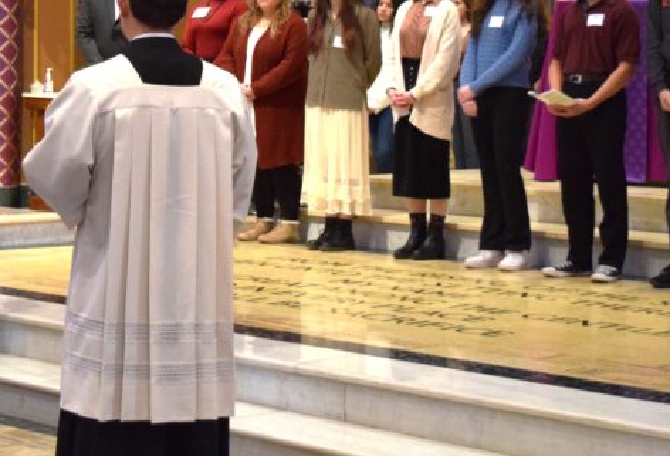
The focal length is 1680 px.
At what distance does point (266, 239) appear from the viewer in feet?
30.2

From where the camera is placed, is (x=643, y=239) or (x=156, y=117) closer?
(x=156, y=117)

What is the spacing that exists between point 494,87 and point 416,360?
103 inches

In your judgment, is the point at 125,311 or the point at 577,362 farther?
the point at 577,362

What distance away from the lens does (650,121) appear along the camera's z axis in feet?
28.4

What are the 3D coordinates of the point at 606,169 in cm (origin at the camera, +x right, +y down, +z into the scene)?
(119, -26, 746)

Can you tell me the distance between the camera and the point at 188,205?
146 inches

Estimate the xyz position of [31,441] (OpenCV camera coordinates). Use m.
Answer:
(-0.98, 0.69, 5.42)

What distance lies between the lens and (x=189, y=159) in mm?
3711

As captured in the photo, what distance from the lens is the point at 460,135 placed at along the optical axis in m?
10.6

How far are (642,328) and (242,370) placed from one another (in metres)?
1.60

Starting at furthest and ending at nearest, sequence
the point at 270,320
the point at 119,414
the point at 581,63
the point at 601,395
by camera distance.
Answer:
1. the point at 581,63
2. the point at 270,320
3. the point at 601,395
4. the point at 119,414

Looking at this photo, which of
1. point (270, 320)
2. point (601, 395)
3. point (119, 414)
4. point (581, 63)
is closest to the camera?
point (119, 414)

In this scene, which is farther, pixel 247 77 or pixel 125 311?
pixel 247 77

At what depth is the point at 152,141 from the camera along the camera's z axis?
3.68m

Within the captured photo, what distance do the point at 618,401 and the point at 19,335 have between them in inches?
99.0

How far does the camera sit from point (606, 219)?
24.8 ft

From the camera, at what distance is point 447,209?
919 centimetres

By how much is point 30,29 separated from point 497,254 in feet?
11.9

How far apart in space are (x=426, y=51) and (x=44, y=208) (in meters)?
2.94

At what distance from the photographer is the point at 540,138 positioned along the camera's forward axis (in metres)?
8.84

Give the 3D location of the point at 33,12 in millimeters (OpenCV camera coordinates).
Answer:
(-1850, -1323, 10197)

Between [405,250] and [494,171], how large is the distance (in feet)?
2.54
